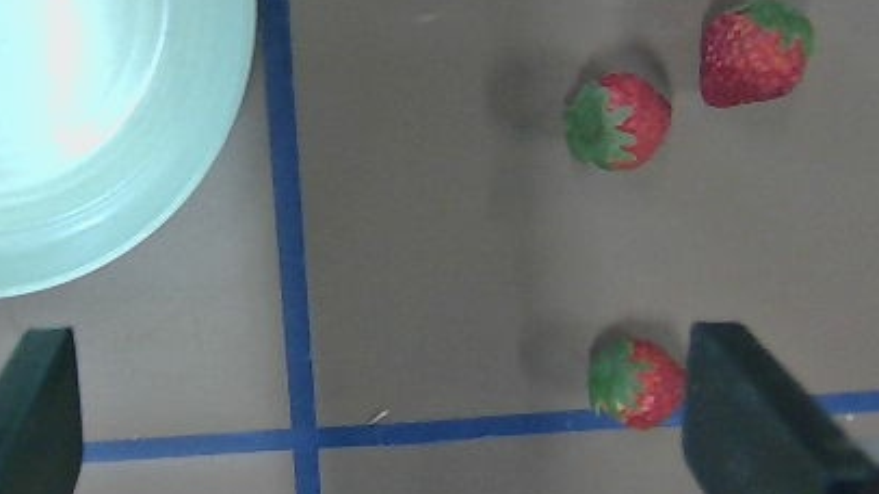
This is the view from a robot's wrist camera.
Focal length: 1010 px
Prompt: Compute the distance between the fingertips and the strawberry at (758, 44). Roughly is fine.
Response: 20 cm.

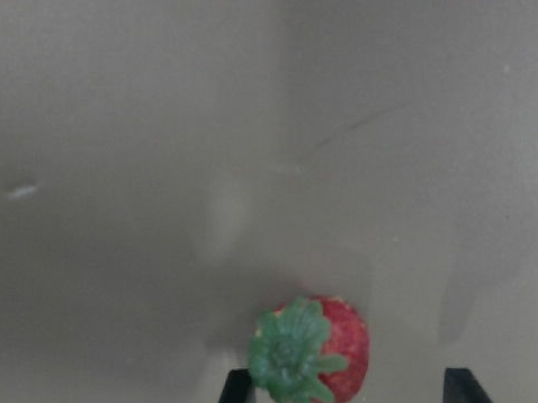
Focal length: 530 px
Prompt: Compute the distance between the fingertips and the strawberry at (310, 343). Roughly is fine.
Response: 4 cm.

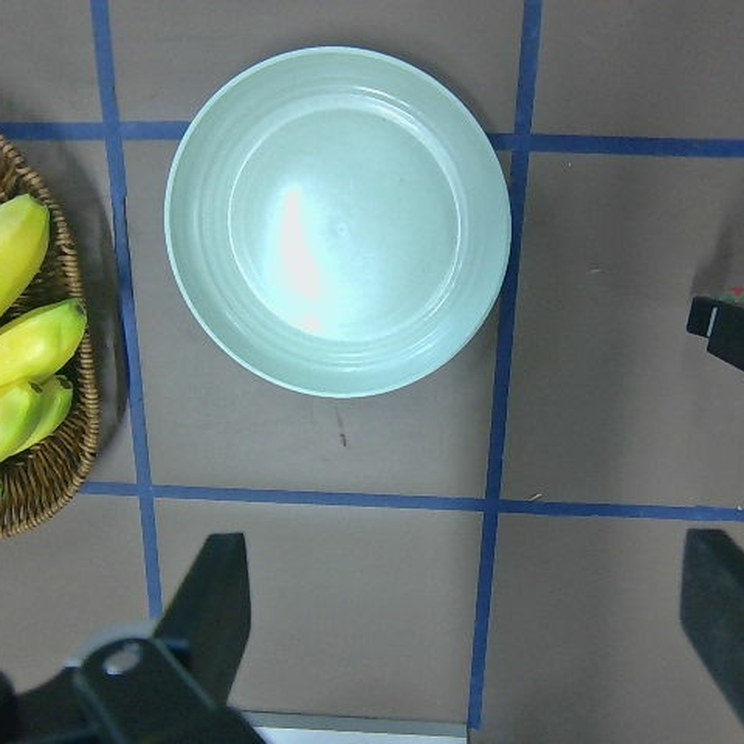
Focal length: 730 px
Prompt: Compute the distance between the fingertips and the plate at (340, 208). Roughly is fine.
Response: 30 cm.

